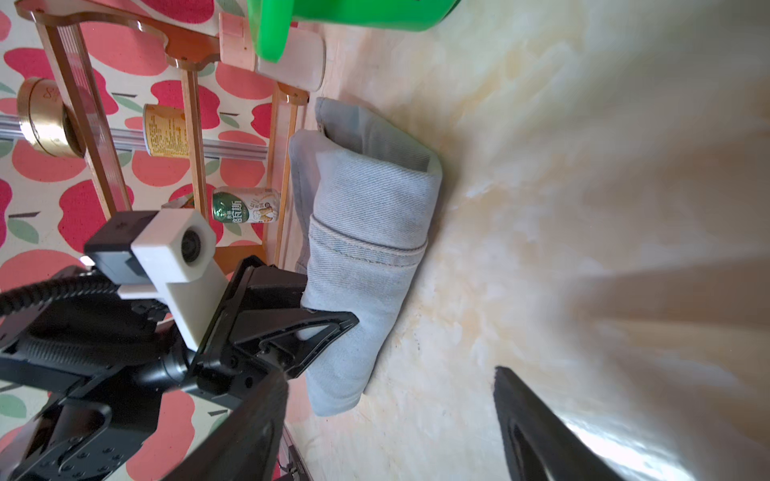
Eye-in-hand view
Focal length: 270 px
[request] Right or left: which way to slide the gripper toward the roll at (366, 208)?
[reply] Left.
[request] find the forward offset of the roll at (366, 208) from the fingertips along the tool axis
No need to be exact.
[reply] The roll at (366, 208): 7 cm.
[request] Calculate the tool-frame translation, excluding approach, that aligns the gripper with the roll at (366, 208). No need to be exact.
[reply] Shift 1 cm left and 3 cm up.
